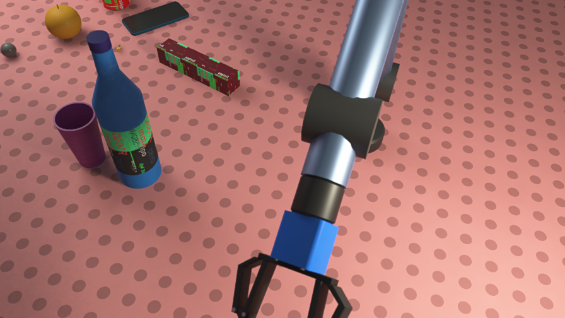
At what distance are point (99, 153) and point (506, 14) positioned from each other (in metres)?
1.049

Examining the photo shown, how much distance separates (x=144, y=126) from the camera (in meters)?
0.778

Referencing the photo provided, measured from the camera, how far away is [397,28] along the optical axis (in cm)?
69.4

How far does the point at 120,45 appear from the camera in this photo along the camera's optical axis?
111.2 cm

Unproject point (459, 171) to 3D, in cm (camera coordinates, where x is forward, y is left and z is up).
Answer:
(91.7, -33.5, -2.3)

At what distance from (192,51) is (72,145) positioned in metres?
0.343

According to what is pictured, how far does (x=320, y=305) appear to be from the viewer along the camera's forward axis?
1.569ft

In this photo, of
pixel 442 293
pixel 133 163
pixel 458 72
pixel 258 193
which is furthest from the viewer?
pixel 458 72

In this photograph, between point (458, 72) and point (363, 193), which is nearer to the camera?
point (363, 193)

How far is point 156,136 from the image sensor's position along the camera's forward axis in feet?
3.112

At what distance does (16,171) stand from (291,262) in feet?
2.093

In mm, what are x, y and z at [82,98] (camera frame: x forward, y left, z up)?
(1010, 418, 127)

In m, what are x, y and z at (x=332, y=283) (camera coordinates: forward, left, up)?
(0.475, -0.049, -0.122)

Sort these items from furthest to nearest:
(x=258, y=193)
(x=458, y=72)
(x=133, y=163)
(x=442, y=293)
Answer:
(x=458, y=72)
(x=258, y=193)
(x=133, y=163)
(x=442, y=293)

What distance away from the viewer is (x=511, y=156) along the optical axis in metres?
0.945

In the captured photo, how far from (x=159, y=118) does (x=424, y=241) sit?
21.98 inches

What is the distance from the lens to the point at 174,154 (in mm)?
921

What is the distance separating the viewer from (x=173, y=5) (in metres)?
1.217

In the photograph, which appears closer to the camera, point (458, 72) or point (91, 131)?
point (91, 131)

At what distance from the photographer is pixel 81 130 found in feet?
2.653

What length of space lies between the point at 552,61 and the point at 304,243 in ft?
3.092

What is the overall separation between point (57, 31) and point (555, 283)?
3.634ft

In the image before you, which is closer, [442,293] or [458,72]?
[442,293]
